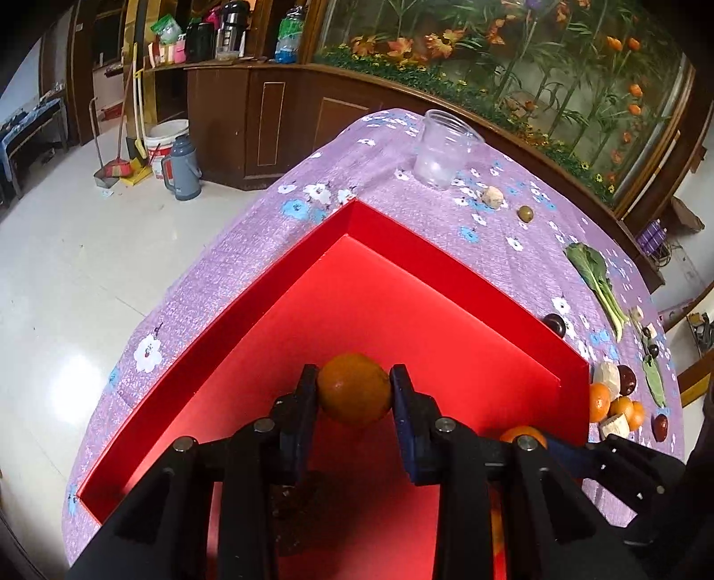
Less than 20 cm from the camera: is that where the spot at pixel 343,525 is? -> Yes.
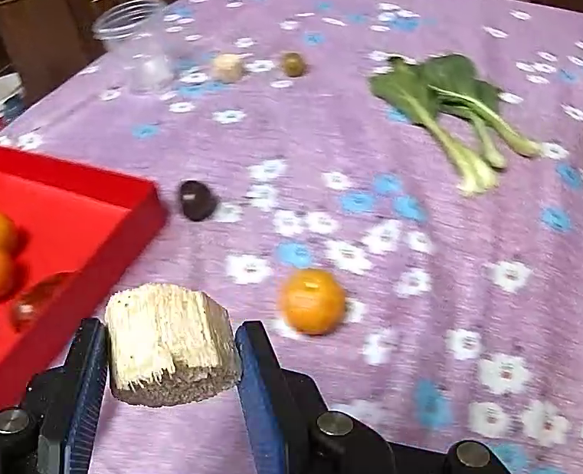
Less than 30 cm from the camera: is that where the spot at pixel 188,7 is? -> No.
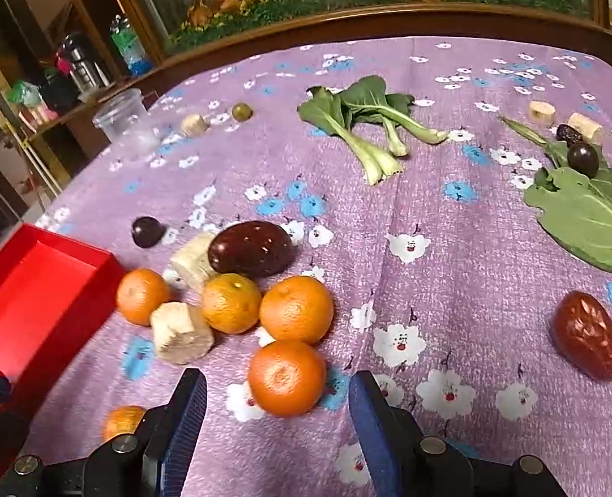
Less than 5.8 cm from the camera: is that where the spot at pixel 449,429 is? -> No.
